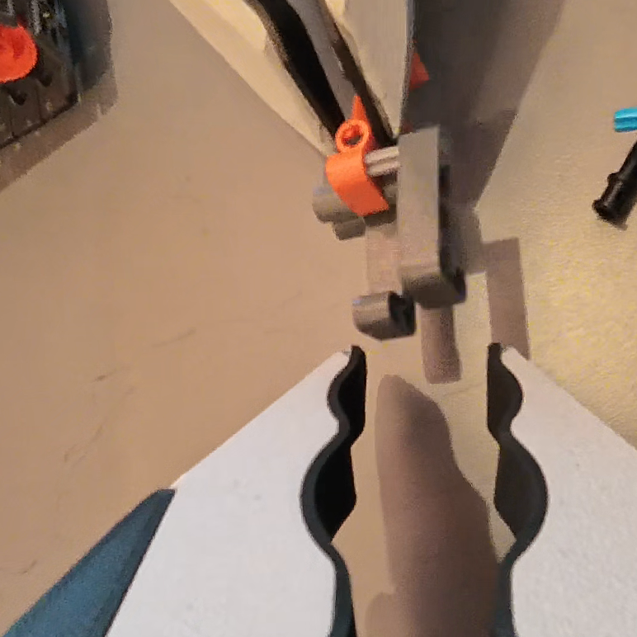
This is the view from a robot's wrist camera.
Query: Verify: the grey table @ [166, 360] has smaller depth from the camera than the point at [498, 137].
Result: Nope.
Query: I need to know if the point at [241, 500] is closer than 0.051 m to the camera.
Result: Nope.
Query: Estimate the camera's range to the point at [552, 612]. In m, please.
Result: Estimated at 0.067 m.
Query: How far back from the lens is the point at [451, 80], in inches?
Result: I'd say 6.9 in.
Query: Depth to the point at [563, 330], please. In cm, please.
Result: I'd estimate 14.5 cm.
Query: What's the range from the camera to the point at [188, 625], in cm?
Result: Approximately 7.2 cm.
